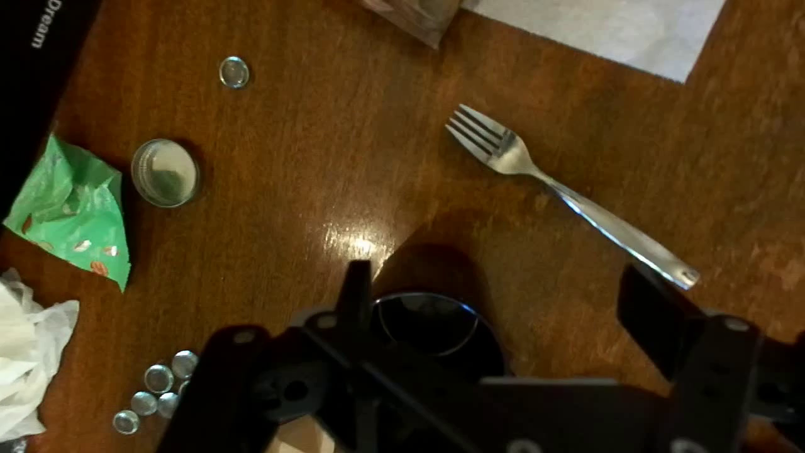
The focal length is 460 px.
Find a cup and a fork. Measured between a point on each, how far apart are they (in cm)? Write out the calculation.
Cup: at (434, 318), depth ≈ 28.8 cm
Fork: at (604, 221), depth ≈ 27.6 cm
Offset across the image ≈ 11.7 cm
Depth offset = 28.8 - 27.6 = 1.2 cm
Distance = √(offset across the image² + depth offset²) = √(11.7² + 1.2²) = 11.8 cm
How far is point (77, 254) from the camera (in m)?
0.301
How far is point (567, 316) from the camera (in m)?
0.297
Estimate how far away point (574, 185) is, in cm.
28.3
